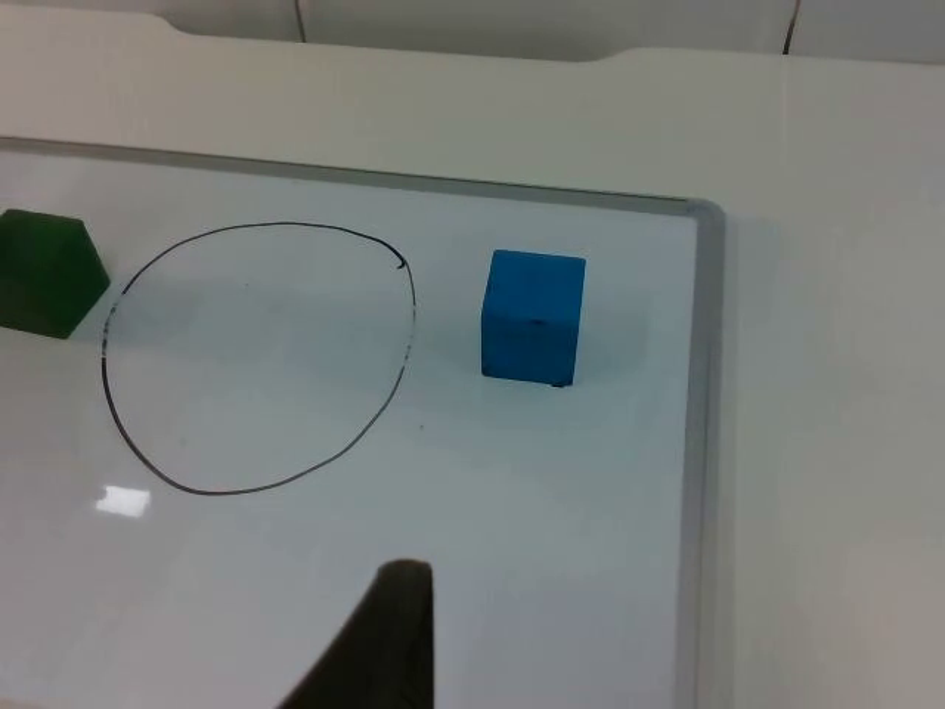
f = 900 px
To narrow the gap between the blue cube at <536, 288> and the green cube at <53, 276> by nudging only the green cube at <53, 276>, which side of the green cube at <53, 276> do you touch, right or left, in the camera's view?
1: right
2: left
2
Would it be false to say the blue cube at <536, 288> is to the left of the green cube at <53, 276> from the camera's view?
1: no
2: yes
2
